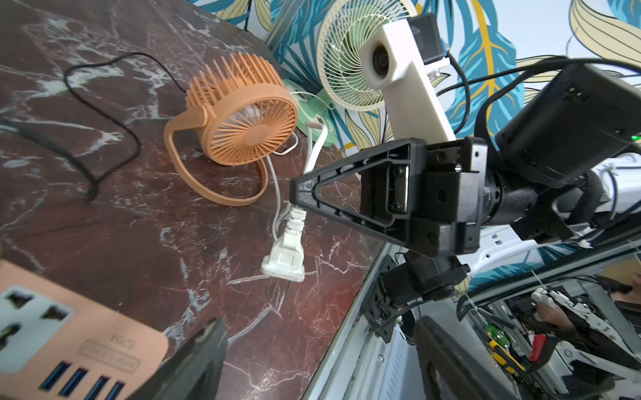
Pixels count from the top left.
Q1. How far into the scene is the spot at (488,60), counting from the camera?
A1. Around 52.9 centimeters.

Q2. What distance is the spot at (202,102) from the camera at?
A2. Around 24.9 centimeters.

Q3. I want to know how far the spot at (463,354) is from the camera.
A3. Around 7.2 centimeters.

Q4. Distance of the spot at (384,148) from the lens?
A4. Around 14.2 centimeters.

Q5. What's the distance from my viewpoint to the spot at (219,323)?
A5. Around 9.1 centimeters.

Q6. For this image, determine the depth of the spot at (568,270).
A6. Around 55.8 centimeters.

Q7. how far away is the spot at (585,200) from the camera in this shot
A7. Around 19.1 centimeters.

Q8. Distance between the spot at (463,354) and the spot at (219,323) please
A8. Around 8.9 centimeters.

